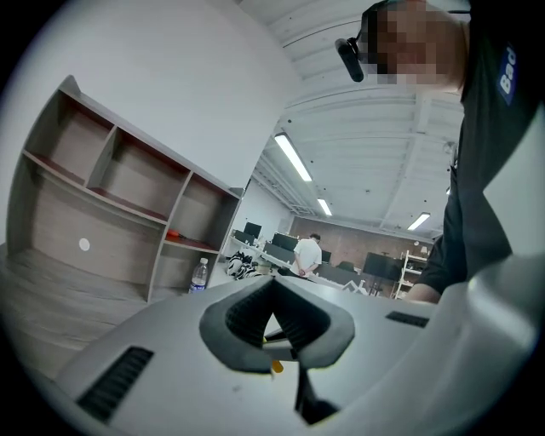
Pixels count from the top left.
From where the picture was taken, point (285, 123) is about 6 ft away.
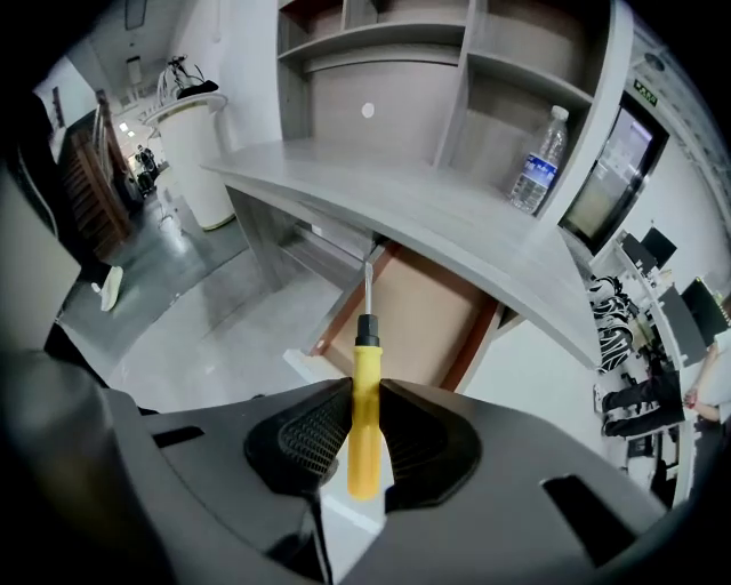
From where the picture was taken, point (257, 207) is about 2 ft away.
